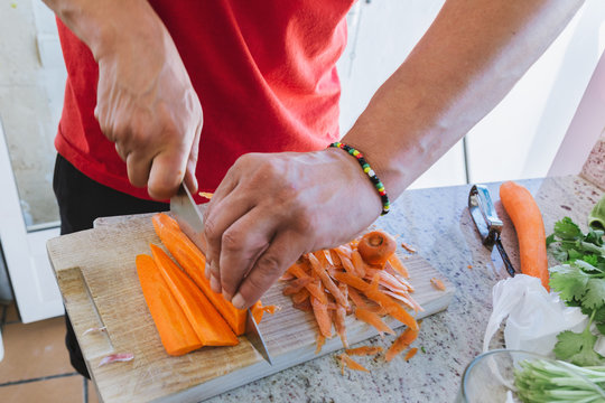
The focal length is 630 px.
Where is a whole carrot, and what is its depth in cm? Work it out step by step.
Location: (527, 230)
Edges: (512, 181), (548, 290)
Span in pixels = sqrt((548 - 512)^2 + (290 - 181)^2) = 115 px
Actual span: about 13.4 cm
Distance = focal length * actual span / span in pixels = 630 * 13.4 / 115 = 73.4 cm
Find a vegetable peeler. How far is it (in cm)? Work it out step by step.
Location: (487, 222)
Edges: (473, 185), (511, 275)
Span in pixels = sqrt((511 - 473)^2 + (275 - 185)^2) = 98 px
Actual span: about 11.9 cm
Distance = focal length * actual span / span in pixels = 630 * 11.9 / 98 = 76.5 cm
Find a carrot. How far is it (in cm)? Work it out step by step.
Location: (196, 268)
Edges: (156, 214), (243, 333)
Span in pixels = sqrt((243 - 156)^2 + (333 - 214)^2) = 147 px
Actual span: about 14.2 cm
Distance = focal length * actual span / span in pixels = 630 * 14.2 / 147 = 60.9 cm
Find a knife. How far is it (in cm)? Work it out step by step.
Location: (197, 237)
Edges: (177, 193), (271, 363)
Span in pixels = sqrt((271 - 177)^2 + (363 - 193)^2) = 194 px
Actual span: about 17.1 cm
Distance = focal length * actual span / span in pixels = 630 * 17.1 / 194 = 55.5 cm
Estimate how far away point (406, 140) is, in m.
0.50
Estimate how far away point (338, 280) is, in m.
0.61
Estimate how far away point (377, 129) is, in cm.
50.5
